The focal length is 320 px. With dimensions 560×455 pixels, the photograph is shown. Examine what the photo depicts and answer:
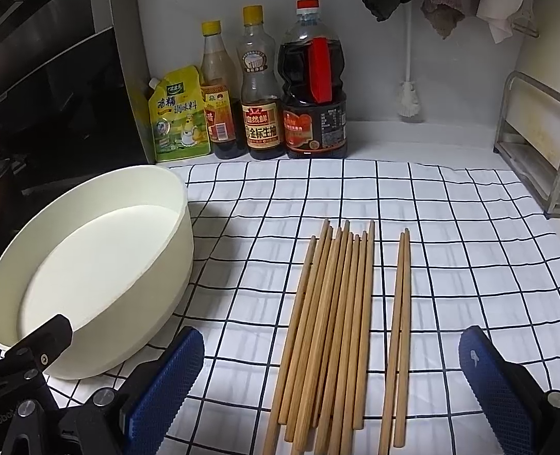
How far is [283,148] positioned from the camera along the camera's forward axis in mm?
523

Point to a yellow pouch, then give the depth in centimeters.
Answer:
[176,117], 56.5 centimeters

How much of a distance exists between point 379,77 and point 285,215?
0.969 feet

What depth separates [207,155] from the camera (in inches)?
22.93

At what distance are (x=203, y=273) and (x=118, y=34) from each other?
1.492 feet

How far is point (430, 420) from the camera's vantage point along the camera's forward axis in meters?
0.174

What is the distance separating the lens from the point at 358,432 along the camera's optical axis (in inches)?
7.08

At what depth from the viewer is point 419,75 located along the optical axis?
1.480 ft

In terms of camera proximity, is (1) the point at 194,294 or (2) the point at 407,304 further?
(1) the point at 194,294

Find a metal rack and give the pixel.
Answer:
(542, 145)

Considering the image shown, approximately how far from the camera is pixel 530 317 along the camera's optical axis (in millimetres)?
212

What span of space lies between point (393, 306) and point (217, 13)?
1.745 ft

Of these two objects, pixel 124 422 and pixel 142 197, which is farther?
pixel 142 197

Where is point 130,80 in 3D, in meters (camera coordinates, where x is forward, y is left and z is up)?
(0.492, 0.284, 0.269)

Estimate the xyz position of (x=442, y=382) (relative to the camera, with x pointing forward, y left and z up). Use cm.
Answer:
(19.5, -11.9, -11.7)

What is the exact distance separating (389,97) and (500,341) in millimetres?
428

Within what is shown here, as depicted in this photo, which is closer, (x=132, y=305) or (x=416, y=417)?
(x=416, y=417)

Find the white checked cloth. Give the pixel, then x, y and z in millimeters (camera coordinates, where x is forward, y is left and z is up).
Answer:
[485, 269], at (270, -206, -41)

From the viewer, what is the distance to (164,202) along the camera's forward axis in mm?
396

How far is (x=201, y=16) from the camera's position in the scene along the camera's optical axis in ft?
1.519
